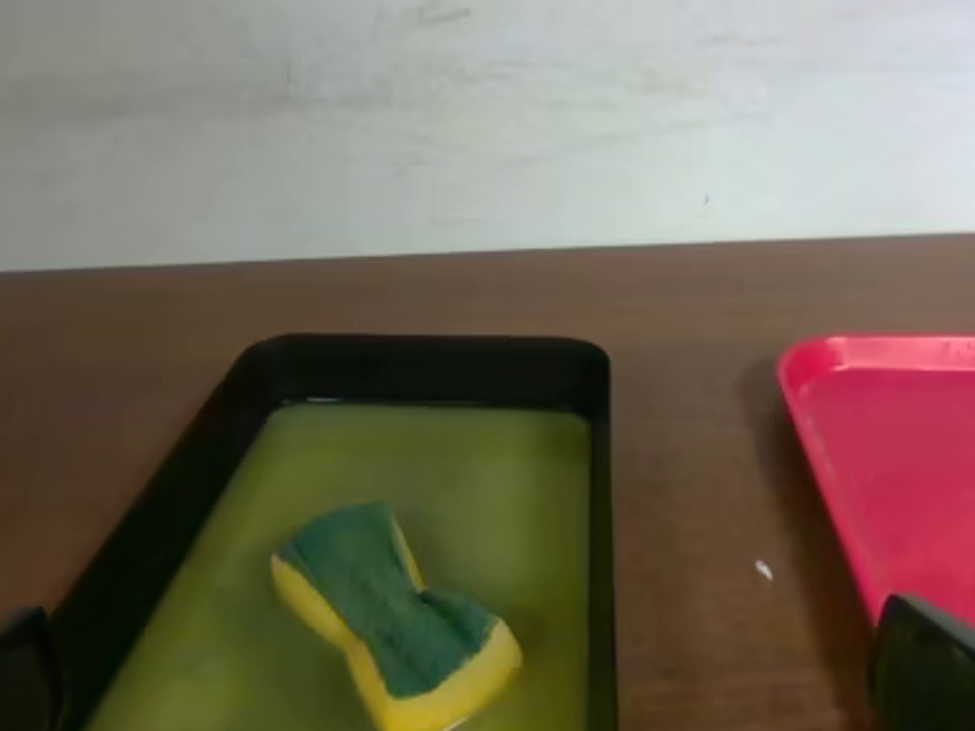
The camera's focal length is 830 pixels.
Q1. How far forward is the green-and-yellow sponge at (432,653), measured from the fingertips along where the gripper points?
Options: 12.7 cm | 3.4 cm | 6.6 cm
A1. 12.7 cm

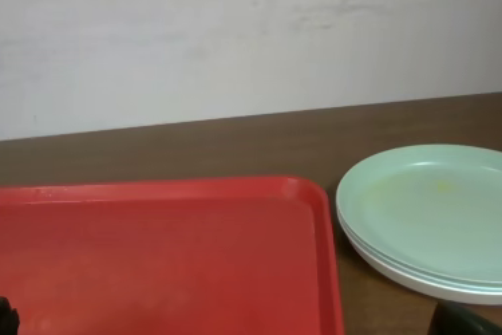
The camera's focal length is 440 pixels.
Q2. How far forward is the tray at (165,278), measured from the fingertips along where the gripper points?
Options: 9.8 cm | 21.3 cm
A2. 21.3 cm

